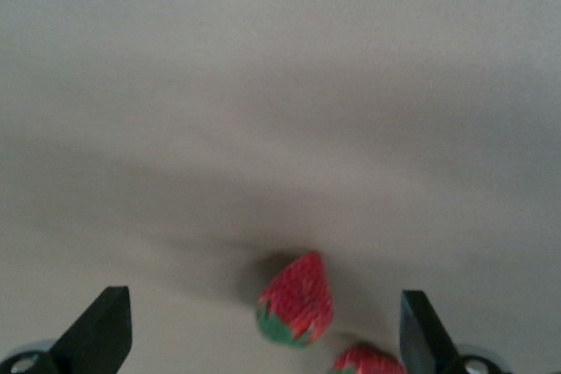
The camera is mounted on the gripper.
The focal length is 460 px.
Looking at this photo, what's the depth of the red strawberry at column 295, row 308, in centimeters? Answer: 18.3
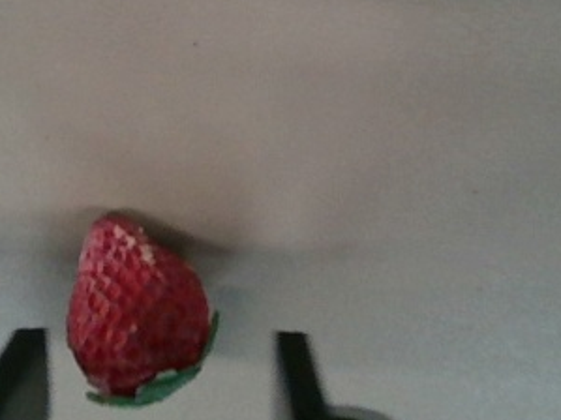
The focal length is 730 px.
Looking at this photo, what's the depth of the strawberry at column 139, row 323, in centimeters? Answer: 14.3
